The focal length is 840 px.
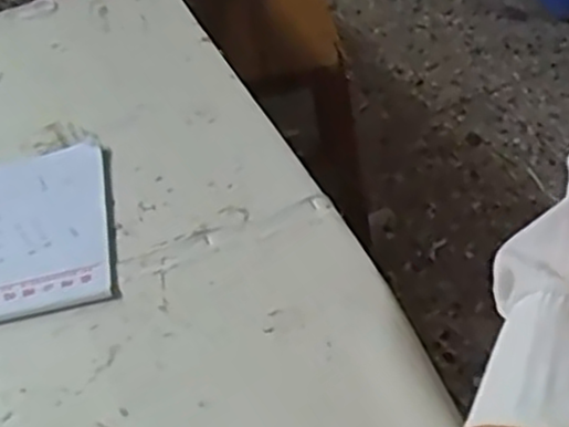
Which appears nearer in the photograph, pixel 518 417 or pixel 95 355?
pixel 518 417

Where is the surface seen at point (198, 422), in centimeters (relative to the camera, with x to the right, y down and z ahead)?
(-6.8, 16.5, 66.9)

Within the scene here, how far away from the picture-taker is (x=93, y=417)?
2.224 ft

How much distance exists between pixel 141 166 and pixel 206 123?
94mm

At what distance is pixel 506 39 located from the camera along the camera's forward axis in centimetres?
220.7

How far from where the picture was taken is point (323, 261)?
0.770 metres

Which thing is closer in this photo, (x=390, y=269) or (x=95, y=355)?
(x=95, y=355)

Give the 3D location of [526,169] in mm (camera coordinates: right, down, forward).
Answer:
(545, -98, 1861)

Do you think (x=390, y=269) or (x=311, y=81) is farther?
(x=390, y=269)

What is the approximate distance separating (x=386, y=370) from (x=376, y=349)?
2.2 centimetres

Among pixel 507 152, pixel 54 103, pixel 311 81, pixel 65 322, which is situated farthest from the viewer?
pixel 507 152

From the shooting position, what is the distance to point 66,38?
1120 mm

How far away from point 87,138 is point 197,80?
156 millimetres

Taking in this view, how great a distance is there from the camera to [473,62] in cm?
214.3

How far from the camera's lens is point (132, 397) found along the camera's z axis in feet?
2.264

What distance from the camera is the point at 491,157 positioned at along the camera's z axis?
191.1cm

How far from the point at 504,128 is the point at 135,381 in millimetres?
1454

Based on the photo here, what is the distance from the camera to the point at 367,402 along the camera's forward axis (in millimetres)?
655

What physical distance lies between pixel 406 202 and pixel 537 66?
2.002 feet

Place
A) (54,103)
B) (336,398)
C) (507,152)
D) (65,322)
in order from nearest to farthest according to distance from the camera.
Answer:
(336,398)
(65,322)
(54,103)
(507,152)

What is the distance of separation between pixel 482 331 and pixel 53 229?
3.174 ft

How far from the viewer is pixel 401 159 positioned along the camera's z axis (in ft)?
6.249

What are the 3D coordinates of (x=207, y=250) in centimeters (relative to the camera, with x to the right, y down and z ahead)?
(-7.3, 3.5, 79.9)
